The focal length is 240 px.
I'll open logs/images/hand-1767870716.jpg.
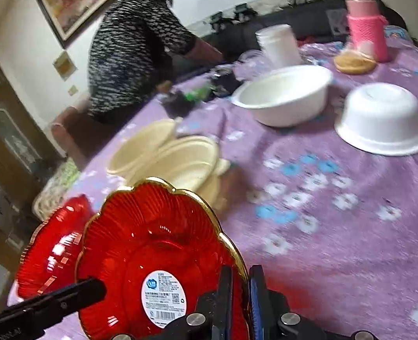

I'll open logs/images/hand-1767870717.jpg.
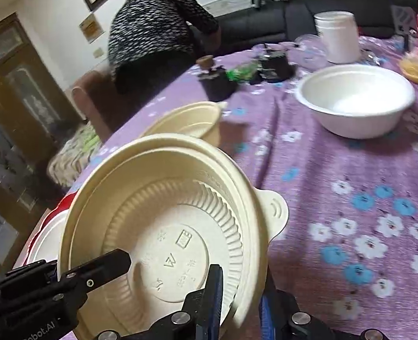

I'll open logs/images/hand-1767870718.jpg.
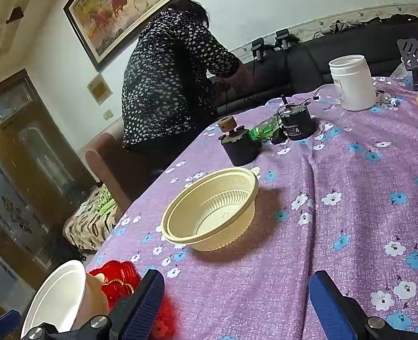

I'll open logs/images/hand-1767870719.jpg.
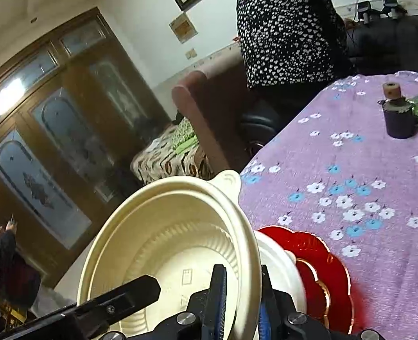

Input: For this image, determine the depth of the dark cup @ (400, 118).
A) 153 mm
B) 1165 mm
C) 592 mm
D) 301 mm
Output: D
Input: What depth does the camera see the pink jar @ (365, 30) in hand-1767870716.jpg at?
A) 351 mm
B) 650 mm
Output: A
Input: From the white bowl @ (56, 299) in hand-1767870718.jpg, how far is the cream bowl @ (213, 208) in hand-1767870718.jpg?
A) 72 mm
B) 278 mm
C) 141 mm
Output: B
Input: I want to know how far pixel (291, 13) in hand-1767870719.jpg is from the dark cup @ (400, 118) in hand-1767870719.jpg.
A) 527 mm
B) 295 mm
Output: A
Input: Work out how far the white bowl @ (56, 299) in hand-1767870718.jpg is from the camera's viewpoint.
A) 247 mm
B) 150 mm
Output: A
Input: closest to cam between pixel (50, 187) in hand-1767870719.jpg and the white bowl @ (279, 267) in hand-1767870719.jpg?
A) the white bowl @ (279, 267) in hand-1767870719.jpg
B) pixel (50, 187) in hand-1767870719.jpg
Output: A
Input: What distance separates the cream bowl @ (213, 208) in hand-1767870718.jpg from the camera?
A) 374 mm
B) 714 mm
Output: A
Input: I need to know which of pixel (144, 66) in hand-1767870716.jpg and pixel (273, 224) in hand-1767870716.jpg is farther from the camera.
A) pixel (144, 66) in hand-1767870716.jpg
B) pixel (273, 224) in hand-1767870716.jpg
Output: A
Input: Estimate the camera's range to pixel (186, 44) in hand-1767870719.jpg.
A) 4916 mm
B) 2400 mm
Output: B
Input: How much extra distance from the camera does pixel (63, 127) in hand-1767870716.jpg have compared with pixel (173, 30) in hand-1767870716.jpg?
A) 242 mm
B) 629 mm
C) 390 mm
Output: C
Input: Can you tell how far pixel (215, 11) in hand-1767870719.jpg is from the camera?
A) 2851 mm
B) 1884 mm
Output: B
